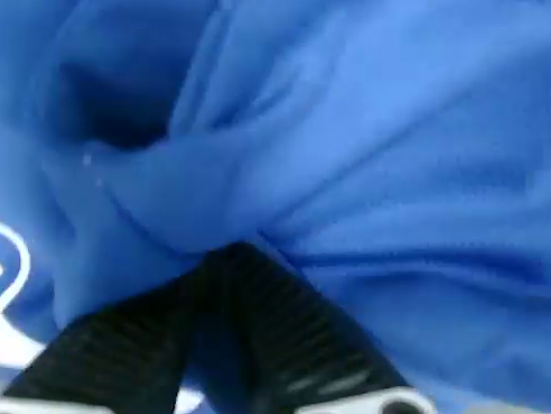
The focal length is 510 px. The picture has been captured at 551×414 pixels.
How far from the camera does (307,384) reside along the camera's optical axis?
0.09m

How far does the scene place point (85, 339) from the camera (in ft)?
0.31

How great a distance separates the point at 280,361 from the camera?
0.09 meters

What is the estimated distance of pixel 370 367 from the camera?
0.293 ft

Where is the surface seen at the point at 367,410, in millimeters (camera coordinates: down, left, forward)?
(31, -14, 80)

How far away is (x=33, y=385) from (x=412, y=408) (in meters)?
0.06

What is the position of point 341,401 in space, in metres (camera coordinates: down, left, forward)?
(0.030, -0.010, 0.082)

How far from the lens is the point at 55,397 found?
8.0 cm

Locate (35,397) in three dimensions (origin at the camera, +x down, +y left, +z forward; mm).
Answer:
(30, 37, 79)

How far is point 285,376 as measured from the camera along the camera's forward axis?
88 millimetres

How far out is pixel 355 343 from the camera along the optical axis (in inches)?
3.71

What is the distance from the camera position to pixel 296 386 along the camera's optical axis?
8.6cm

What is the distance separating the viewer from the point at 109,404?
8.0cm
